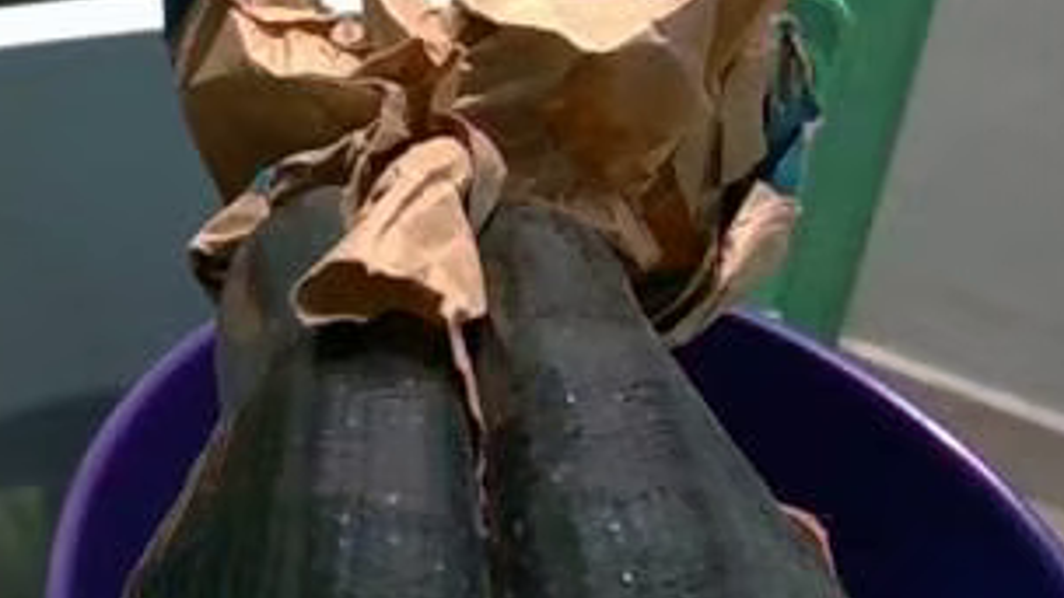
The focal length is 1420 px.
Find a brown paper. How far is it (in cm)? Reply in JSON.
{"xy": [596, 96], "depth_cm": 11.1}
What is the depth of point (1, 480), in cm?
55.0
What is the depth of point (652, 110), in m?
0.112
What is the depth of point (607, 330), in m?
0.075
